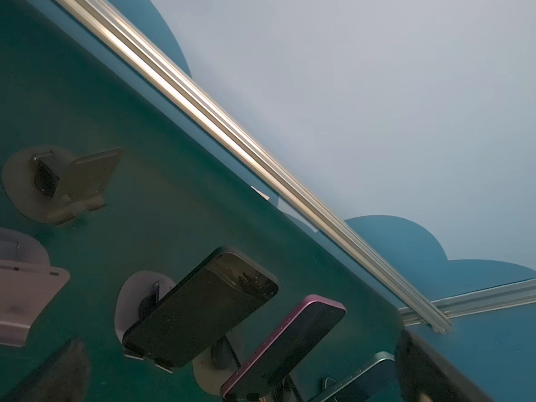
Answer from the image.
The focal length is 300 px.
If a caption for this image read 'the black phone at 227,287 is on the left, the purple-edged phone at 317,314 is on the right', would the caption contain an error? no
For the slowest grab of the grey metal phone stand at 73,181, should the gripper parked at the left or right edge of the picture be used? right
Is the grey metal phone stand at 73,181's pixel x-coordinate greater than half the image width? no
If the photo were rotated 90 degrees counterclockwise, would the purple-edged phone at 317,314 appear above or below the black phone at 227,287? above
